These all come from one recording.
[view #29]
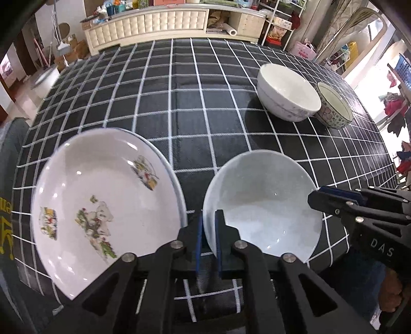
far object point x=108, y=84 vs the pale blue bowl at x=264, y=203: point x=108, y=84
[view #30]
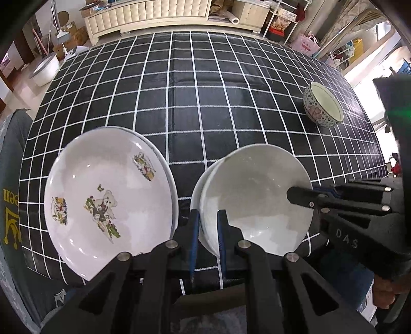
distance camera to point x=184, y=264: 7cm
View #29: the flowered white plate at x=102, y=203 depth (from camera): 14cm
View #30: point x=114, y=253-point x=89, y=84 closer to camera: point x=114, y=253
